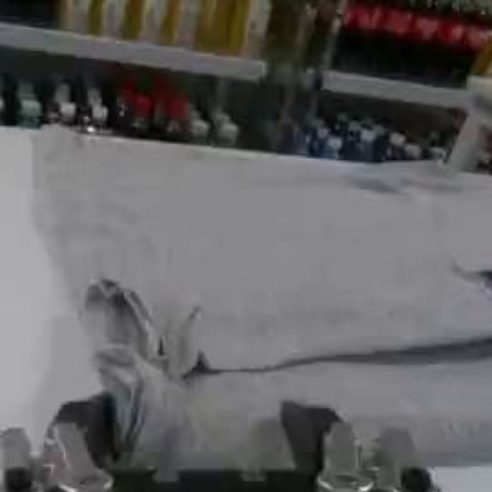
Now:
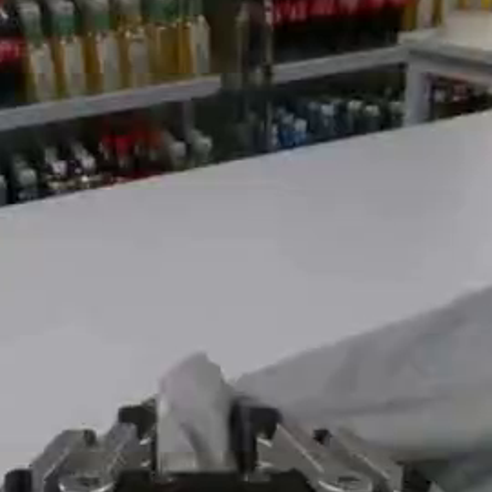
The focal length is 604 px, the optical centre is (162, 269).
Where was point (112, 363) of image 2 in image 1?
[35, 393]
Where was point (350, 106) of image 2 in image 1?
[392, 139]
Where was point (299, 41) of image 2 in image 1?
[362, 51]
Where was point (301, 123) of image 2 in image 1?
[336, 141]
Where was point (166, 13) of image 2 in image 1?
out of view
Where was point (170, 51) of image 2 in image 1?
[223, 20]
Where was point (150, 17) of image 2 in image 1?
out of view
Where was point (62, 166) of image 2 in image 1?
[71, 109]
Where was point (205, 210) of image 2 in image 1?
[223, 203]
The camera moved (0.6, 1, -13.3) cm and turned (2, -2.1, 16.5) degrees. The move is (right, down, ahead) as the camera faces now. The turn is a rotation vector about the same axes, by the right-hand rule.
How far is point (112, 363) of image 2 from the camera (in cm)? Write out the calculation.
In image 1: (35, 393)
Lens distortion: small
Corrected for the turn = (35, 393) rotated by (-2, 2.1, -16.5) degrees = (100, 442)
Disparity in y = 442 − 363 = 79 px
Pixels from centre = 442 − 269 = 173 px
Depth = (focal length × move down − pixels from centre × move ahead) / disparity = (604 × 1 − 173 × (-13.3)) / 79 = (604 − (-2300.9)) / 79 = 2904.9 / 79 = 36.8 cm
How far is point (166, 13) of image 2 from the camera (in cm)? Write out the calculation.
In image 1: out of view, so can't triangulate
Depth by eye ≈ 132.5 cm
